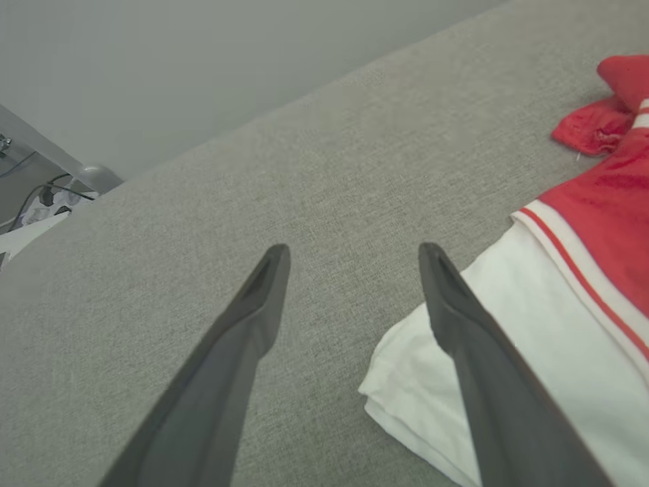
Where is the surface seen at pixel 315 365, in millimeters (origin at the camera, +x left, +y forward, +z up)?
(5, 172, -63)

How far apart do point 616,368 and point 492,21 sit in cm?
28.8

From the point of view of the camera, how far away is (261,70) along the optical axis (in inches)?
18.70

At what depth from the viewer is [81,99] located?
1.435 feet

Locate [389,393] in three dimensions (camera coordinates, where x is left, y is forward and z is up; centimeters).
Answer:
(-3.1, 15.7, -7.1)

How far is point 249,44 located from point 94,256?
34.2cm

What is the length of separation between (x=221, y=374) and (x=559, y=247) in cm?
16.6

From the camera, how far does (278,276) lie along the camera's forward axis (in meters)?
0.092

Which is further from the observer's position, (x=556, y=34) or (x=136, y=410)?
(x=556, y=34)

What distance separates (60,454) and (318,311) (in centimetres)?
17.3

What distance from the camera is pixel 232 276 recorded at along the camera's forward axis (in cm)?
21.0

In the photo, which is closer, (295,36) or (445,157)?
(445,157)

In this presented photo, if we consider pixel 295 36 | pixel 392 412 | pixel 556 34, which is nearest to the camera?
pixel 392 412

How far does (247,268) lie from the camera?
20.9 cm

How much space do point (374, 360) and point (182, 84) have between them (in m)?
0.466

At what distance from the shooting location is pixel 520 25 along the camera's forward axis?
25.6 cm

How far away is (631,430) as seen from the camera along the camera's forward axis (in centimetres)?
12.5

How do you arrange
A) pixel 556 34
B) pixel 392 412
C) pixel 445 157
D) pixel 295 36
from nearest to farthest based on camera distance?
1. pixel 392 412
2. pixel 445 157
3. pixel 556 34
4. pixel 295 36

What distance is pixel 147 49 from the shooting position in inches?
16.14

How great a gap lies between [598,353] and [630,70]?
15.4 cm

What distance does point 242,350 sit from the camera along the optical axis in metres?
0.073

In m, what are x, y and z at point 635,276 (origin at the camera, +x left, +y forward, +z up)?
(-0.138, 0.137, -0.015)

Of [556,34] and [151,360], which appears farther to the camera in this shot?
[556,34]
